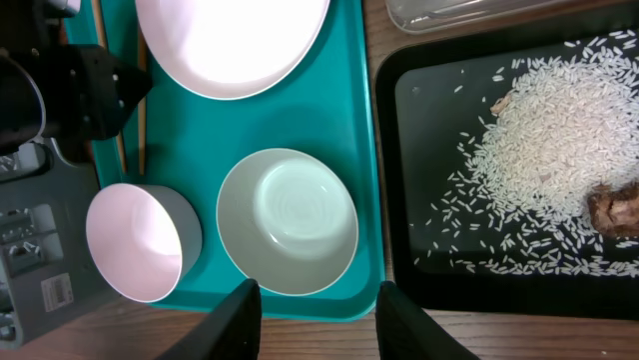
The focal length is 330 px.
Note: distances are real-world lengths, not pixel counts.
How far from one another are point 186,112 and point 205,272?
170mm

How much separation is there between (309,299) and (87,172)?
11.47 inches

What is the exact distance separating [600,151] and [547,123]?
0.038 meters

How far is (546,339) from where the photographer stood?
0.829ft

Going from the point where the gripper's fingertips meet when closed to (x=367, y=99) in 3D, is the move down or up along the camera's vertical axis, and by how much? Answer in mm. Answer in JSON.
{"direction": "up", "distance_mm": 96}

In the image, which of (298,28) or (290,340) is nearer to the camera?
(298,28)

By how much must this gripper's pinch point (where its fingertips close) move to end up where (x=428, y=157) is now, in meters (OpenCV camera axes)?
(0.089, -0.052, 0.161)

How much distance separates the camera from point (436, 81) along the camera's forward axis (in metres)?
0.245

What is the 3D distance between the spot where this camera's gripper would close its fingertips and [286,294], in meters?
0.192

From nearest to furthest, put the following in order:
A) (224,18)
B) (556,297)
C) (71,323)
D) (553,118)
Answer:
(553,118)
(556,297)
(224,18)
(71,323)

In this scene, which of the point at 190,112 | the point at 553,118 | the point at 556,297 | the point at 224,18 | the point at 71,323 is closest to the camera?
the point at 553,118

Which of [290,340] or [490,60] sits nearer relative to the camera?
[490,60]

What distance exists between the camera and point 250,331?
0.084 metres

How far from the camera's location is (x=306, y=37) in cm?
26.3

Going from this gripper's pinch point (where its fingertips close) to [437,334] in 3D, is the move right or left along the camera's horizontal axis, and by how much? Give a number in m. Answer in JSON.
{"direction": "right", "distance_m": 0.024}

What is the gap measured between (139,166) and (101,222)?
0.068 m

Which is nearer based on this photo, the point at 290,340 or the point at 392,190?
the point at 392,190

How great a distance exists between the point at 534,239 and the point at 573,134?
0.080 meters

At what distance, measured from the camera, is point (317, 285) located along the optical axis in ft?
0.876

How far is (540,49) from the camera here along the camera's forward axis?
220 mm

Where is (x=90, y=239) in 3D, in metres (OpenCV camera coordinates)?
(-0.232, 0.062, 0.329)

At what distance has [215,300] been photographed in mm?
345

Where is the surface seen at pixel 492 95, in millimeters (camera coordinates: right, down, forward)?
(128, -60, 234)

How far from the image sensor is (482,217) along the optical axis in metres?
0.251

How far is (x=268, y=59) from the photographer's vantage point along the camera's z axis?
0.912ft

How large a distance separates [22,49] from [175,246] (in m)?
0.214

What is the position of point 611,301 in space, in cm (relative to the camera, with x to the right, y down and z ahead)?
(21.4, 8.9, 23.3)
